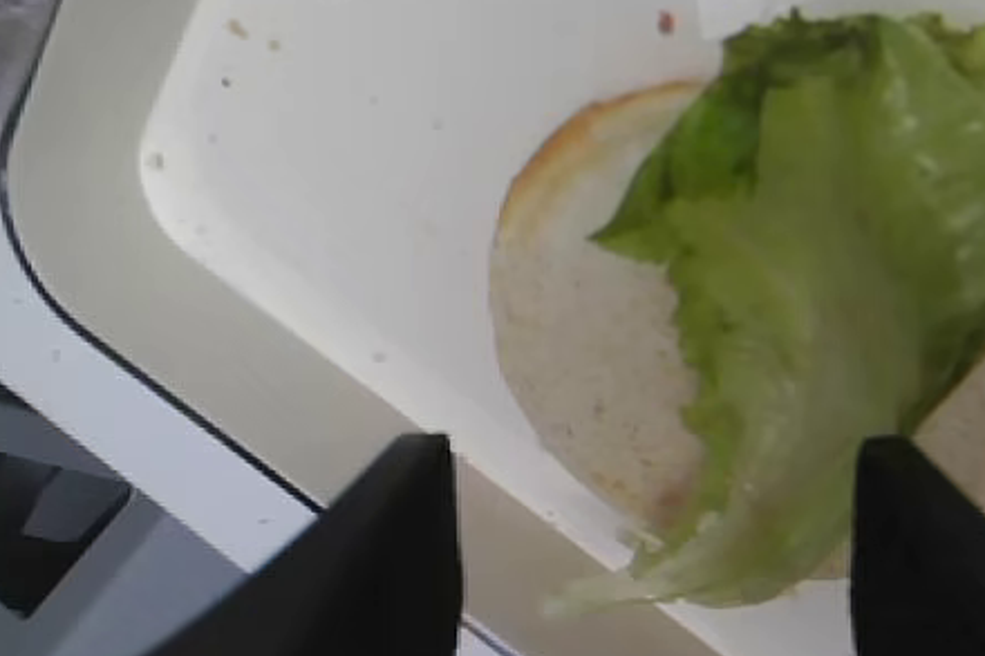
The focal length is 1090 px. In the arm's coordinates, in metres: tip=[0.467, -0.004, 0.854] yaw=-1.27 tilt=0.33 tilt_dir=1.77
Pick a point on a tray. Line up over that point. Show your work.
Tray: at (182, 202)
Going straight down, the gripper lands at: (762, 331)
Offset right in the image ≈ -0.126 m
Offset up in the image ≈ -0.002 m
Image right, in the arm's axes = (cos(yaw), sin(yaw)) = (cos(-1.27), sin(-1.27)) = (0.296, -0.955)
Image up, in the arm's axes = (-sin(yaw), cos(yaw)) = (0.955, 0.296)
Move = offset right * image right + offset up * image up = -0.126 * (0.296, -0.955) + (-0.002) * (0.955, 0.296) = (-0.039, 0.120) m
Target = tip + move = (0.467, -0.004) + (-0.039, 0.120) = (0.428, 0.116) m
Distance to move = sqrt((-0.039)^2 + 0.120^2) = 0.126 m
Already lined up (within 0.02 m)? 0.126 >= 0.02, so no
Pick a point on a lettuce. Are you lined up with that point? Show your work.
Lettuce: at (862, 256)
Going straight down, the gripper lands at: (762, 331)
Offset right in the image ≈ 0.015 m
Offset up in the image ≈ 0.016 m
Image right, in the arm's axes = (cos(yaw), sin(yaw)) = (cos(-1.27), sin(-1.27)) = (0.296, -0.955)
Image up, in the arm's axes = (-sin(yaw), cos(yaw)) = (0.955, 0.296)
Move = offset right * image right + offset up * image up = 0.015 * (0.296, -0.955) + 0.016 * (0.955, 0.296) = (0.020, -0.010) m
Target = tip + move = (0.467, -0.004) + (0.020, -0.010) = (0.487, -0.014) m
Distance to move = sqrt(0.020^2 + (-0.010)^2) = 0.022 m
Lined up (within 0.02 m)? 0.022 >= 0.02, so no
